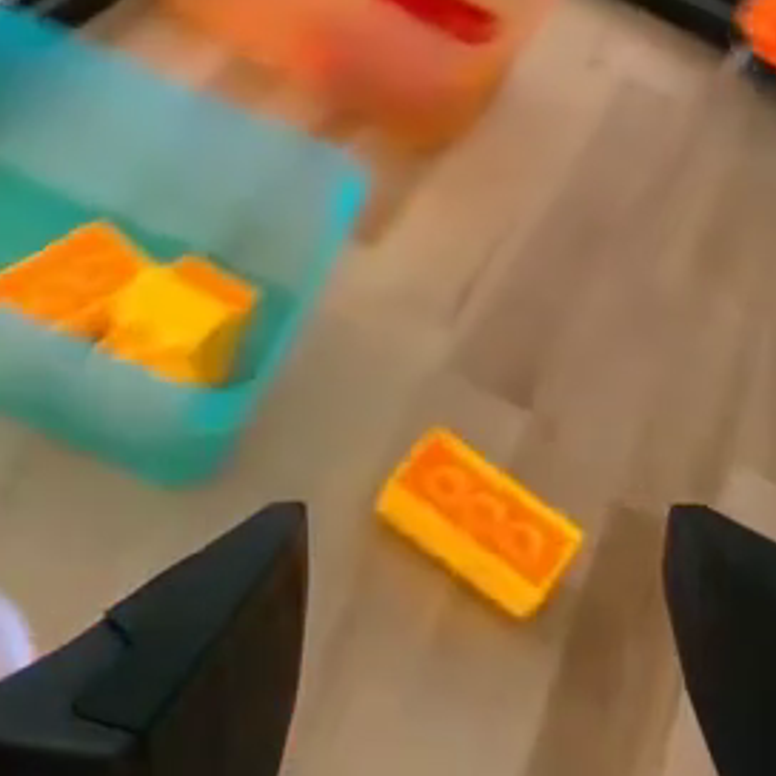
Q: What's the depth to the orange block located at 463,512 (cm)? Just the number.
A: 32
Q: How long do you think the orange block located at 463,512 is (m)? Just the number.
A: 0.07
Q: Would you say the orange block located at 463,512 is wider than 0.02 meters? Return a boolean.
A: true
